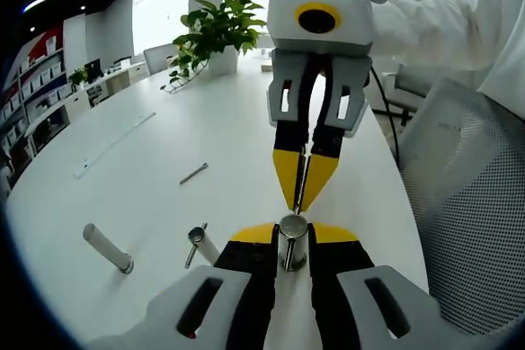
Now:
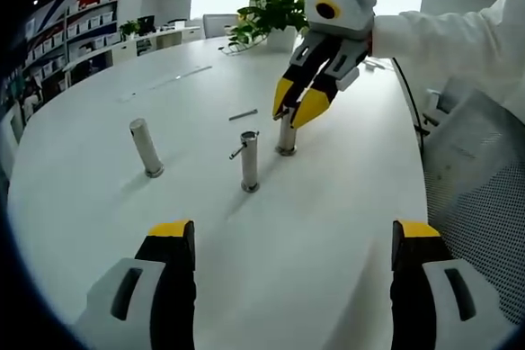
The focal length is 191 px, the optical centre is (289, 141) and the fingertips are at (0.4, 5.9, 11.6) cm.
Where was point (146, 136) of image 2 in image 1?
[101, 239]
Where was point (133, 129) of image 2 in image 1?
[86, 237]
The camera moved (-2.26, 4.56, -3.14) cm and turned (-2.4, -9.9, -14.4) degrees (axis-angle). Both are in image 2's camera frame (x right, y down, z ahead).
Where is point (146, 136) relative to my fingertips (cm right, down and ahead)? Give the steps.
Match in image 1: (101, 239)
Lens distortion: too large to triangulate
Depth by eye ~ 15.0 cm
Right of the camera ~ -14.2 cm
Down from the camera ~ -0.5 cm
From the fingertips = (right, down, depth) - fingertips = (-14.2, -0.5, 15.0) - (0.4, 5.9, 11.6) = (-14.6, -6.4, 3.4) cm
Between the fingers? no
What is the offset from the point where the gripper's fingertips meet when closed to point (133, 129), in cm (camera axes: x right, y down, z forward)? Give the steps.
Match in image 1: (86, 237)
Lens distortion: too large to triangulate
Depth by eye ~ 13.5 cm
Right of the camera ~ -14.8 cm
Down from the camera ~ -1.2 cm
From the fingertips = (right, down, depth) - fingertips = (-14.8, -1.2, 13.5) - (0.4, 5.9, 11.6) = (-15.2, -7.1, 1.9) cm
Between the fingers? no
